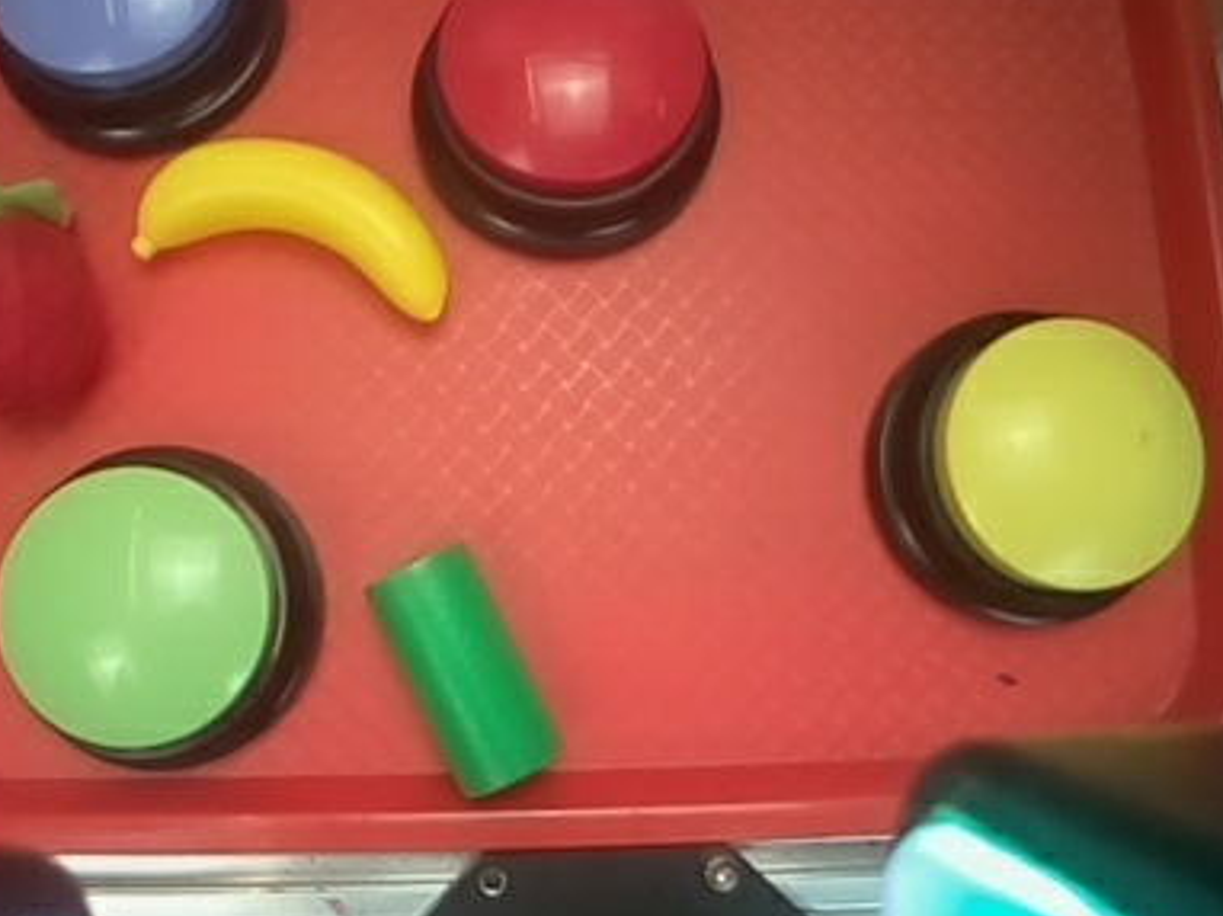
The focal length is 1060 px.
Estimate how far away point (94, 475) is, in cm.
25.9
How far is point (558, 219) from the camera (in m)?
0.288
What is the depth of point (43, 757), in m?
0.291
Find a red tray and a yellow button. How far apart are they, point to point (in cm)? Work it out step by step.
Red tray: pixel (974, 120), depth: about 31.4 cm
Yellow button: pixel (1067, 430), depth: about 26.4 cm
Gap across the image: about 10.0 cm
Depth gap = 31.4 - 26.4 = 5.0 cm
Distance = sqrt(gap across the image^2 + depth gap^2) = sqrt(10.0^2 + 5.0^2) = 11.2 cm
